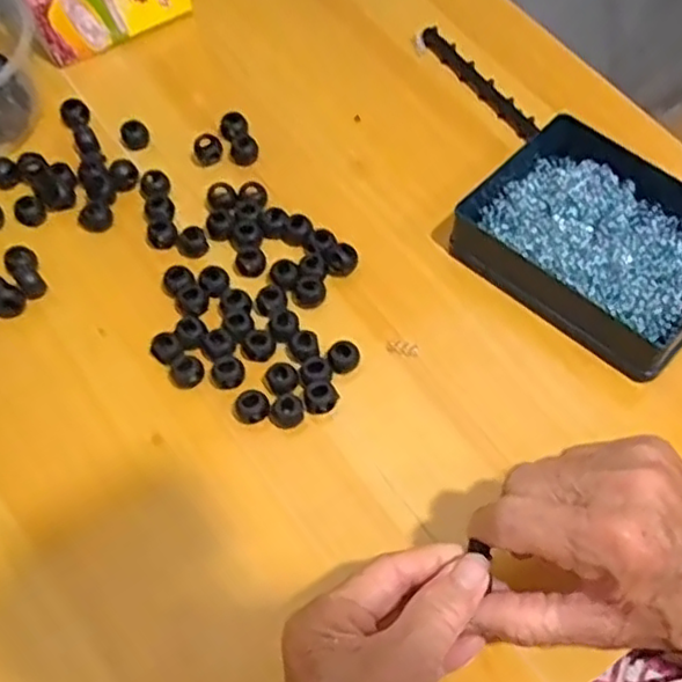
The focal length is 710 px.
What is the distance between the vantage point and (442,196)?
1.550ft

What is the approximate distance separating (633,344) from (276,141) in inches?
10.60

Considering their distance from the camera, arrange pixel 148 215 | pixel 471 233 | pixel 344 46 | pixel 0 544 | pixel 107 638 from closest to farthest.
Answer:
pixel 107 638
pixel 0 544
pixel 471 233
pixel 148 215
pixel 344 46

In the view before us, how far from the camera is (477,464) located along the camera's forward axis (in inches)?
14.27

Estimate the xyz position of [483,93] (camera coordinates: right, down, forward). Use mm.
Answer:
(99, -159, 519)

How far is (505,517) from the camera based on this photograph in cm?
26.2

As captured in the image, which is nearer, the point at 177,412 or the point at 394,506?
the point at 394,506

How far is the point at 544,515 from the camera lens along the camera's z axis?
254 millimetres

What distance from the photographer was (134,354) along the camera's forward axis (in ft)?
1.386

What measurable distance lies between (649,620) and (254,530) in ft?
0.641

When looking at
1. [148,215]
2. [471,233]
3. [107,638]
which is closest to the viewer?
[107,638]

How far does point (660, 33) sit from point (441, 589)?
1013 millimetres

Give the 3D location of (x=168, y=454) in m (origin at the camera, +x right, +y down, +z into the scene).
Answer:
(-0.091, 0.064, 0.384)

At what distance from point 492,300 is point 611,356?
0.253ft

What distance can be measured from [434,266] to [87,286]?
0.206 meters

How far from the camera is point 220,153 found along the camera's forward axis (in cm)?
50.2

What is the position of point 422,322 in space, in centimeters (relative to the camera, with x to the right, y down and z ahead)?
(4.9, -0.7, 42.1)

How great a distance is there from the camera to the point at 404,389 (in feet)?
1.292

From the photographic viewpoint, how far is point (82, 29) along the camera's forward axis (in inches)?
21.97

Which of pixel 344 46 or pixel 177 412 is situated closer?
pixel 177 412

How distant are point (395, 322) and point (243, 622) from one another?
190 millimetres

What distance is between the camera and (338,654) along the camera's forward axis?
24.5cm
